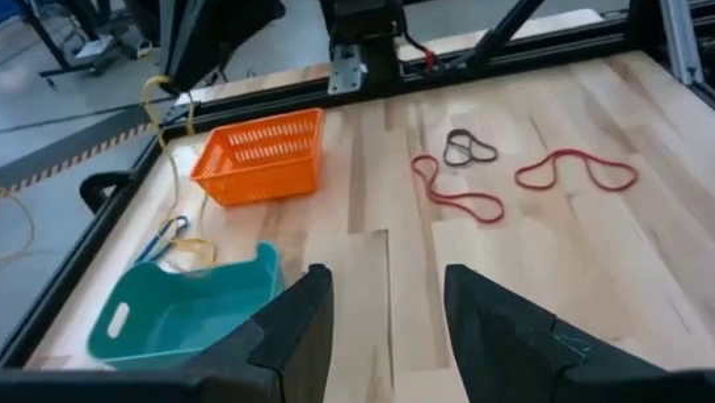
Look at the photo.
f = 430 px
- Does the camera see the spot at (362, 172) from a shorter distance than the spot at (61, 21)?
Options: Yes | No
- Yes
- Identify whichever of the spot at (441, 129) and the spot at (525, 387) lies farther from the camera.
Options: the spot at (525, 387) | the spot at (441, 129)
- the spot at (441, 129)
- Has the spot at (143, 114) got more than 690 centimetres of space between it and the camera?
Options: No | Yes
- No
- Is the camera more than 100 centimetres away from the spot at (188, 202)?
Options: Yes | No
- No
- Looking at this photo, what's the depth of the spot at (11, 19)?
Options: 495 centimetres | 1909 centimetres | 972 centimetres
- 495 centimetres
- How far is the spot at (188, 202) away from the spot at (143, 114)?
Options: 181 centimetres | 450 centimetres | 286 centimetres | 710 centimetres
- 286 centimetres
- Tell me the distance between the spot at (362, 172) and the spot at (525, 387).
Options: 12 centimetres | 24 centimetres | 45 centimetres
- 45 centimetres
